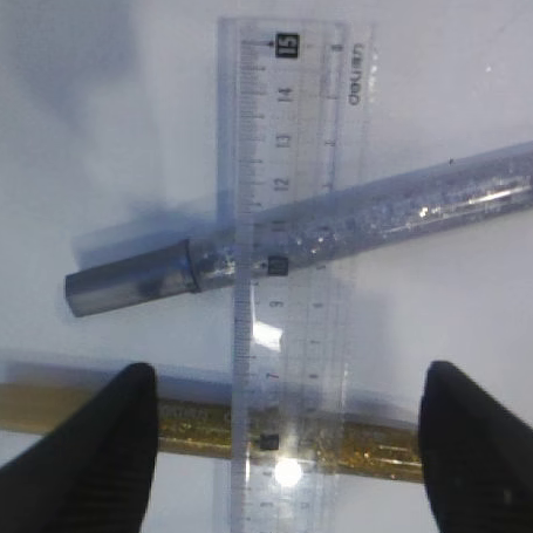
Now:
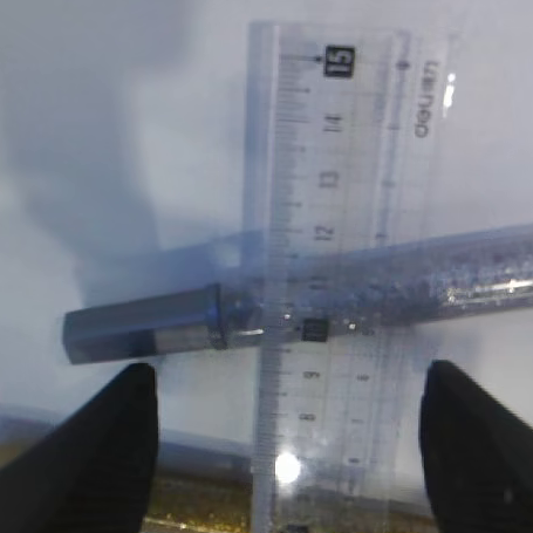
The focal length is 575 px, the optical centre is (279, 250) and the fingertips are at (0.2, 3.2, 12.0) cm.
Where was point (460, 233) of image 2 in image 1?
[387, 179]
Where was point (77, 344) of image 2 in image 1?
[78, 301]
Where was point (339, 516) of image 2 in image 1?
[303, 424]
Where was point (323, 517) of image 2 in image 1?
[291, 426]
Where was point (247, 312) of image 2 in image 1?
[213, 260]
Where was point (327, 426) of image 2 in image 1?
[290, 347]
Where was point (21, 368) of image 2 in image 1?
[28, 320]
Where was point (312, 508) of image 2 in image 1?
[281, 419]
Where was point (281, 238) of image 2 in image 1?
[247, 189]
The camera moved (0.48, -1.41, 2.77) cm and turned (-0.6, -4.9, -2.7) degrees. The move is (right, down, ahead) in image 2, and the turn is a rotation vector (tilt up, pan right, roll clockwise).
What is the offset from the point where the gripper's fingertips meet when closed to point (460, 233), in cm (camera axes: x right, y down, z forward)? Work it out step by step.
Same point in image 1: (387, 179)
Lens distortion: small
Corrected for the turn = (387, 179) rotated by (0.6, 4.9, 2.7) degrees = (443, 178)
Shift in y = 178 - 233 = -55 px
Pixels from centre = 178 - 250 = -72 px
Depth = (focal length * move down - pixels from centre * move ahead) / shift = (575 * (-1.41) - (-72) * 2.77) / (-55) = (-810.75 - (-199.44)) / (-55) = -611.31 / (-55) = 11.1 cm
Right of the camera = (x - centre x) * depth / focal length = (460 - 279) * 11.1 / 575 = 3.5 cm
Down from the camera = (y - centre y) * depth / focal length = (233 - 250) * 11.1 / 575 = -0.3 cm
From the fingertips = (right, down, depth) - fingertips = (3.5, -0.3, 11.1) - (0.2, 3.2, 12.0) = (3.3, -3.5, -0.9) cm
Between the fingers? no
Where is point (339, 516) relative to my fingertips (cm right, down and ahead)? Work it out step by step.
Same point in image 1: (303, 424)
Lens distortion: small
Corrected for the turn = (303, 424) rotated by (0.6, 4.9, 2.7) degrees = (344, 421)
Shift in y = 421 - 516 = -95 px
Pixels from centre = 421 - 250 = 171 px
Depth = (focal length * move down - pixels from centre * move ahead) / shift = (575 * (-1.41) - 171 * 2.77) / (-95) = (-810.75 - 473.67) / (-95) = -1284.42 / (-95) = 13.5 cm
Right of the camera = (x - centre x) * depth / focal length = (339 - 279) * 13.5 / 575 = 1.4 cm
Down from the camera = (y - centre y) * depth / focal length = (516 - 250) * 13.5 / 575 = 6.2 cm
From the fingertips = (right, down, depth) - fingertips = (1.4, 6.2, 13.5) - (0.2, 3.2, 12.0) = (1.2, 3.0, 1.5) cm
Between the fingers? no
